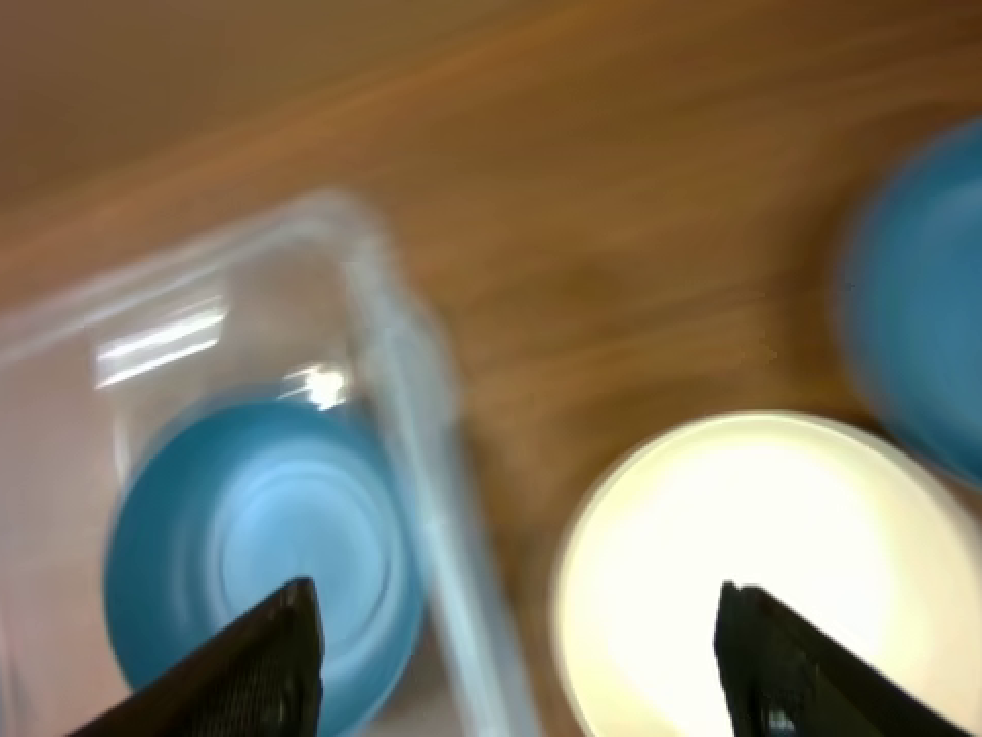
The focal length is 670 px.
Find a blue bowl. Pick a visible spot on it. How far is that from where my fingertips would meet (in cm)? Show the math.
Where the fingertips would meet: at (534, 610), depth: about 9.5 cm
Blue bowl: at (262, 504), depth: about 39.8 cm
Forward = object depth - fingertip depth = 39.8 - 9.5 = 30.3 cm
Right of the fingertips: about -16.4 cm
Down from the fingertips: about 4.8 cm
Distance = sqrt(forward^2 + right^2 + down^2) = sqrt(30.3^2 + (-16.4)^2 + 4.8^2) = 34.8 cm
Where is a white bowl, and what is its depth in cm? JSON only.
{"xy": [768, 500], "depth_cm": 36.1}
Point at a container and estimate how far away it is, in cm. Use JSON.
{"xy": [35, 402], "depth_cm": 46.5}
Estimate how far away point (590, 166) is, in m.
0.415
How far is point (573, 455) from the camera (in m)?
0.388
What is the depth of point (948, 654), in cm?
33.1
